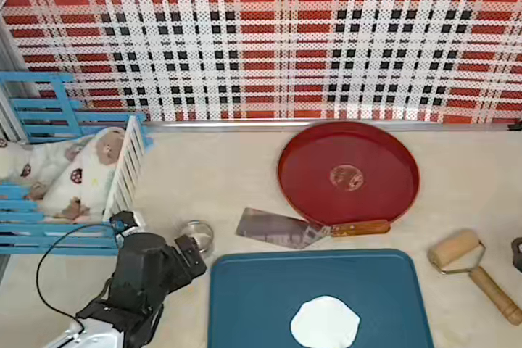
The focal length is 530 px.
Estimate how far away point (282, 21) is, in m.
1.084
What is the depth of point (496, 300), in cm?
94.0
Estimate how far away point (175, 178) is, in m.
1.140
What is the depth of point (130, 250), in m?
0.684
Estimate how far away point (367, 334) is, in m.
0.909
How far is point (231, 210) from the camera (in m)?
1.086
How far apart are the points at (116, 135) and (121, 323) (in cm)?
54.1
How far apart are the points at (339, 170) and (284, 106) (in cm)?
23.5
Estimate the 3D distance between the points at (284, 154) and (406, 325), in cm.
44.4
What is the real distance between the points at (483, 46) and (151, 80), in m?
0.731
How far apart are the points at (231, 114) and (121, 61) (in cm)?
27.9
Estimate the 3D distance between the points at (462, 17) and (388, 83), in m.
0.218
